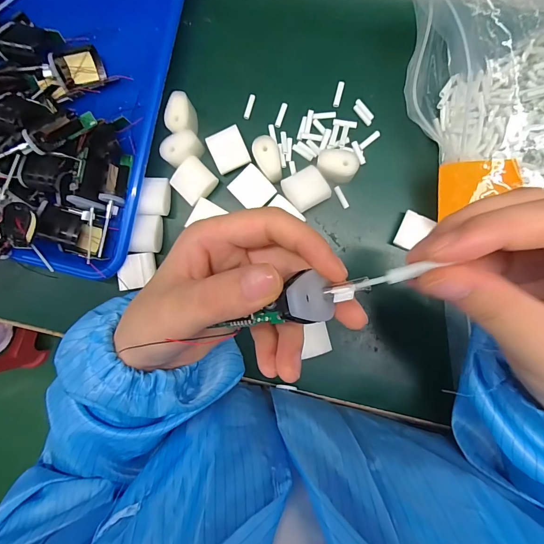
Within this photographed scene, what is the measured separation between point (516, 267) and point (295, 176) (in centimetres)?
20.6

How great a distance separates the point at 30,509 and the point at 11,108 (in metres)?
0.325

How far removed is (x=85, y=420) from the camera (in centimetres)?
21.3

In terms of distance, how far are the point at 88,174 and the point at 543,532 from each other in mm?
415

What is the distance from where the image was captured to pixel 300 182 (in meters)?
0.317

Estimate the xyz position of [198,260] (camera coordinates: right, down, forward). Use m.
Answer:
(-0.034, -0.005, 0.159)

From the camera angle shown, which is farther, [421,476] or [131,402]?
[421,476]

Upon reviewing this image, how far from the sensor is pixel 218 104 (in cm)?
33.8

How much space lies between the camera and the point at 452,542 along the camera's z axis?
17.7cm

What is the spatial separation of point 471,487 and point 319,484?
9.6 cm

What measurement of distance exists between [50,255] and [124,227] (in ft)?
0.259

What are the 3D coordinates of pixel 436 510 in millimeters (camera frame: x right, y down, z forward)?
(91, 132, 192)

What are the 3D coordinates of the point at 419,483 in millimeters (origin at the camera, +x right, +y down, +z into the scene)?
(89, 127, 208)

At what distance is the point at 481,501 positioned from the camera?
0.202 metres

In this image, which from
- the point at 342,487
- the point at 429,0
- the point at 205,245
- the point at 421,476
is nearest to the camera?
the point at 205,245

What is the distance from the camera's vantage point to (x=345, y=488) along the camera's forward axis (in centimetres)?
19.2

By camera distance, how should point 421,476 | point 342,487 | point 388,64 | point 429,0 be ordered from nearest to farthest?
point 342,487, point 421,476, point 429,0, point 388,64

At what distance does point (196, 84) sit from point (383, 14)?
19.0 cm

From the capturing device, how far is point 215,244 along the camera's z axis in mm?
158

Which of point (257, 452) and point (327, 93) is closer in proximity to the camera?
point (257, 452)

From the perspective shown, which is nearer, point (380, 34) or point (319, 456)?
point (319, 456)

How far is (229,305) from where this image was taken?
0.128m

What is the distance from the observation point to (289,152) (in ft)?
1.094
